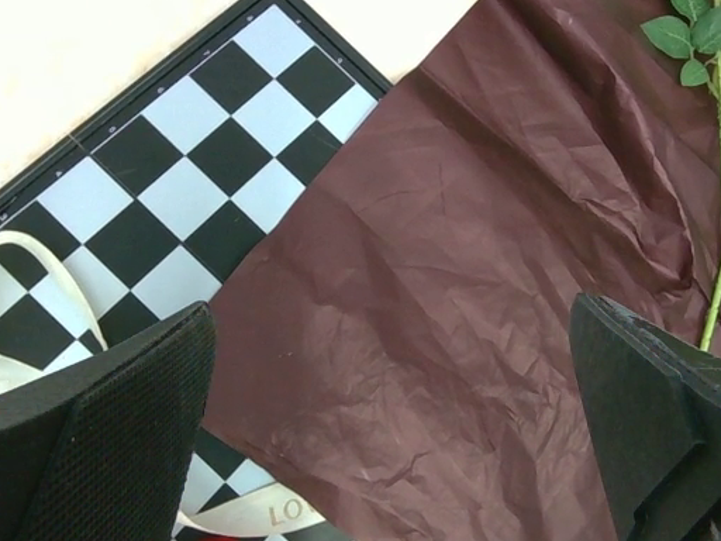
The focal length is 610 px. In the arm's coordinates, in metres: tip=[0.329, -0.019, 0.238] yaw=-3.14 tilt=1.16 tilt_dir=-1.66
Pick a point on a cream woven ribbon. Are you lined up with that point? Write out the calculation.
Cream woven ribbon: pixel (268, 512)
Where the gripper would land, going straight down: (330, 365)
Gap right in the image ≈ -0.029 m
Gap up in the image ≈ -0.074 m
Image right, in the arm's axes = (cos(yaw), sin(yaw)) = (cos(-3.14), sin(-3.14)) = (-1.000, -0.002)
Image up, in the arm's axes = (-sin(yaw), cos(yaw)) = (0.002, -1.000)
Move = gap right × image right + gap up × image up = -0.029 × (-1.000, -0.002) + (-0.074) × (0.002, -1.000) = (0.029, 0.074) m
New position = tip + move = (0.329, -0.019) + (0.029, 0.074) = (0.358, 0.055) m
Distance to move = √(0.029² + 0.074²) = 0.079 m
Lined up (within 0.02 m)? 0.079 ≥ 0.02, so no
